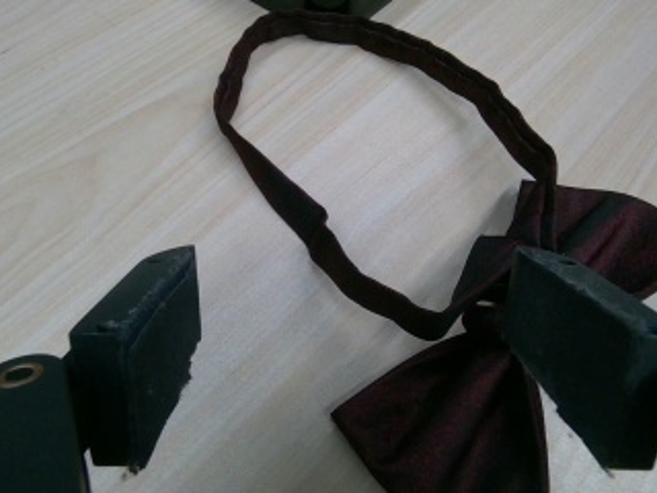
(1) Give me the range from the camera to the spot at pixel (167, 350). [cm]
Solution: approximately 8.0 centimeters
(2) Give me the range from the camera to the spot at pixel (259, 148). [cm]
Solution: approximately 18.3 centimeters
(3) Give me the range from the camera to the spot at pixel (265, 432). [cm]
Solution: approximately 13.2 centimeters
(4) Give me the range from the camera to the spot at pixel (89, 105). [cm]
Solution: approximately 19.5 centimeters
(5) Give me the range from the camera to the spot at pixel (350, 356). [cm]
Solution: approximately 14.3 centimeters
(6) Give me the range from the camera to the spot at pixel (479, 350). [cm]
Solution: approximately 13.5 centimeters
